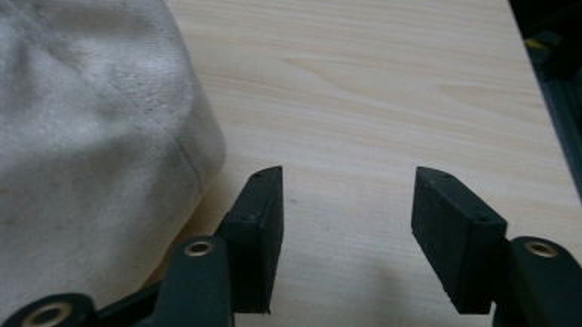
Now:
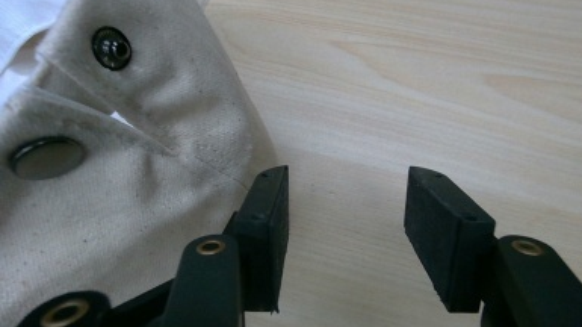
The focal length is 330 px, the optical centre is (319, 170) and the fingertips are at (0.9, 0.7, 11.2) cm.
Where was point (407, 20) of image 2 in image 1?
[356, 42]
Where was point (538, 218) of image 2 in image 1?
[526, 213]
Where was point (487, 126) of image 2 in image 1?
[452, 128]
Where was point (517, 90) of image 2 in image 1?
[472, 97]
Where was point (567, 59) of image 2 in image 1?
[508, 73]
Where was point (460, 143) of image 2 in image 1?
[429, 144]
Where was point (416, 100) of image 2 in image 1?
[377, 107]
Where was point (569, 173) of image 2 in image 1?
[541, 167]
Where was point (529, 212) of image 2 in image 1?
[516, 207]
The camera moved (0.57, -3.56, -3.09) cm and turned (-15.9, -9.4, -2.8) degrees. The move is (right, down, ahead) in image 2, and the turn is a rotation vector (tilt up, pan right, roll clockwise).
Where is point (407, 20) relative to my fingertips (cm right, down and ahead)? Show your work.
Same point in image 1: (356, 42)
Lens distortion: small
Corrected for the turn = (356, 42) rotated by (15.9, 9.4, 2.8) degrees = (434, -84)
Disparity in y = -84 - 20 = -104 px
Pixels from centre = -84 - 170 = -254 px
Depth = (focal length × move down - pixels from centre × move ahead) / disparity = (330 × (-3.56) - (-254) × (-3.09)) / (-104) = (-1174.8 - 784.86) / (-104) = -1959.66 / (-104) = 18.8 cm
Right of the camera = (x - centre x) × depth / focal length = (407 - 319) × 18.8 / 330 = 5.0 cm
Down from the camera = (y - centre y) × depth / focal length = (20 - 170) × 18.8 / 330 = -8.5 cm
From the fingertips = (right, down, depth) - fingertips = (5.0, -8.5, 18.8) - (0.9, 0.7, 11.2) = (4.1, -9.2, 7.6) cm
If I closed now, would that point be between the fingertips? no
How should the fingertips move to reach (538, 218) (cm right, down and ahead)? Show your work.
Same point in image 1: (526, 213)
Lens distortion: small
Corrected for the turn = (526, 213) rotated by (15.9, 9.4, 2.8) degrees = (610, 133)
Disparity in y = 133 - 218 = -85 px
Pixels from centre = 133 - 170 = -37 px
Depth = (focal length × move down - pixels from centre × move ahead) / disparity = (330 × (-3.56) - (-37) × (-3.09)) / (-85) = (-1174.8 - 114.33) / (-85) = -1289.13 / (-85) = 15.2 cm
Right of the camera = (x - centre x) × depth / focal length = (538 - 319) × 15.2 / 330 = 10.1 cm
Down from the camera = (y - centre y) × depth / focal length = (218 - 170) × 15.2 / 330 = 2.2 cm
From the fingertips = (right, down, depth) - fingertips = (10.1, 2.2, 15.2) - (0.9, 0.7, 11.2) = (9.2, 1.5, 4.0) cm
If I closed now, would that point be between the fingertips? no
